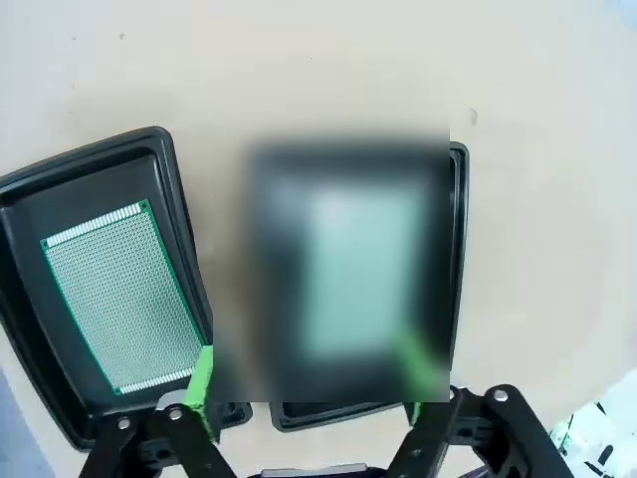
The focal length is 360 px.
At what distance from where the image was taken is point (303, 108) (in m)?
0.21

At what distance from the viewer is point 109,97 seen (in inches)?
6.84

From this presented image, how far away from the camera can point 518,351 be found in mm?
326

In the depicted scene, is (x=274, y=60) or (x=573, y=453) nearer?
(x=274, y=60)

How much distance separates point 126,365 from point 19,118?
0.18 metres

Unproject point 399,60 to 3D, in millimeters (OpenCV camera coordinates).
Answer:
(56, -125, 219)

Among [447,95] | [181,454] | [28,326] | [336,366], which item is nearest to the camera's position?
[181,454]

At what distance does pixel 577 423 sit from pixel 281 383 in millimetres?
924

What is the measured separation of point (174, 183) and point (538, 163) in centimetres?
29.5

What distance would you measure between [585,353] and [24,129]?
0.64 metres

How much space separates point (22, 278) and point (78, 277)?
4.4 cm

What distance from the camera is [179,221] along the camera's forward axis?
0.17 meters

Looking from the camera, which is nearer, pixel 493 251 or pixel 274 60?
pixel 274 60

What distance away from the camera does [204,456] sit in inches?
3.21

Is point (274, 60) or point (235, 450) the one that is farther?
point (235, 450)

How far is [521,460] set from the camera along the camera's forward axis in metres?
0.07

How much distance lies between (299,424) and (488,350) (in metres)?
0.20

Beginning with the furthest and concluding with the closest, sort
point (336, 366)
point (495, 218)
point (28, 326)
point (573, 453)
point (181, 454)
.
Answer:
point (573, 453) > point (495, 218) > point (28, 326) > point (336, 366) > point (181, 454)

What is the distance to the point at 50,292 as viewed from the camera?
0.608ft

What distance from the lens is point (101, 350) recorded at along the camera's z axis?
0.20 m

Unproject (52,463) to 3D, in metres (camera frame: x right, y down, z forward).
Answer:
(-0.236, 0.195, 0.211)

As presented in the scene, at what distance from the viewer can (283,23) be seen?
0.630 ft

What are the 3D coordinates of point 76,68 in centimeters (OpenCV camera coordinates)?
(-14.4, -10.5, 16.2)
